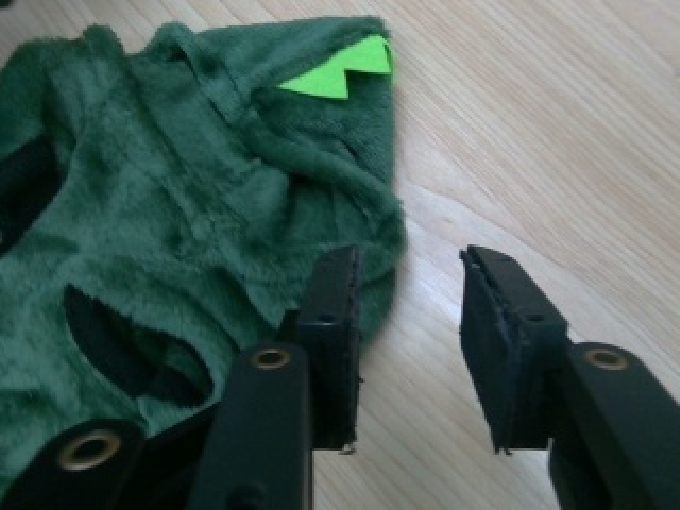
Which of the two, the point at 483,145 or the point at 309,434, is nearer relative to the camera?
the point at 309,434

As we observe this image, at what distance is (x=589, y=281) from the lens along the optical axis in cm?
14.2

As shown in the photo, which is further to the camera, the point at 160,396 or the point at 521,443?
the point at 160,396

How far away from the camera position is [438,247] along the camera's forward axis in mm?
154

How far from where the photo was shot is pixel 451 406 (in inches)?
5.51

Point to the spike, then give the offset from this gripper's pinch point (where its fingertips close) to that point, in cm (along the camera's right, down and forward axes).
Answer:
(341, 69), offset (-1.6, -7.3, 5.5)

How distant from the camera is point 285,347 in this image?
0.073 meters

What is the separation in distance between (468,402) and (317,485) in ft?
0.171

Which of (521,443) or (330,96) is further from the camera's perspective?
(330,96)

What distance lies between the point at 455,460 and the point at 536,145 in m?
0.108

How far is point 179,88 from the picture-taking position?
0.180 meters

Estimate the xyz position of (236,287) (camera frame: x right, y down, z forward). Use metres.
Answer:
(-0.031, 0.010, 0.144)

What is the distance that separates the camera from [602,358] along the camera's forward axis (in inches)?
2.62

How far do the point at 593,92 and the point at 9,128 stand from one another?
0.674 feet

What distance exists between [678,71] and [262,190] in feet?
0.506

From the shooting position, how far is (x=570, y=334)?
13.9cm

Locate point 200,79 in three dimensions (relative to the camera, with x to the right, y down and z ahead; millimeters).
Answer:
(-52, -66, 178)

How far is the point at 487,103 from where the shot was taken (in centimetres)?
16.6
